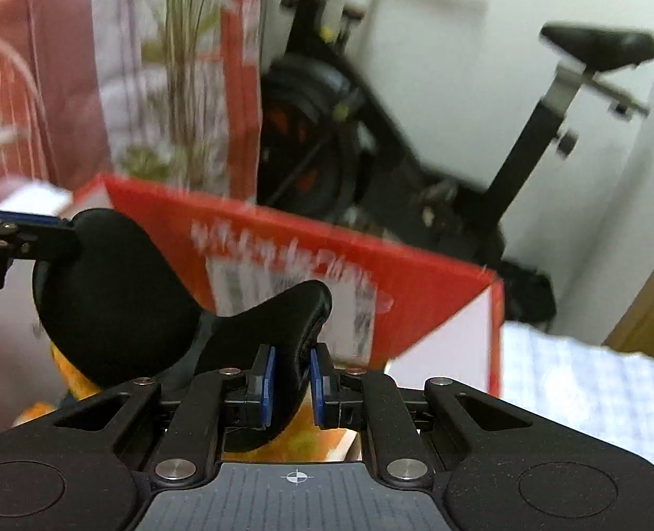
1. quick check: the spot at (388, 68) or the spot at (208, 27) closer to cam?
spot at (208, 27)
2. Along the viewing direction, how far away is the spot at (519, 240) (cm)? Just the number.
107.6
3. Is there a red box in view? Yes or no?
Yes
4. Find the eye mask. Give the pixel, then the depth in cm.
(111, 310), 17.2 cm
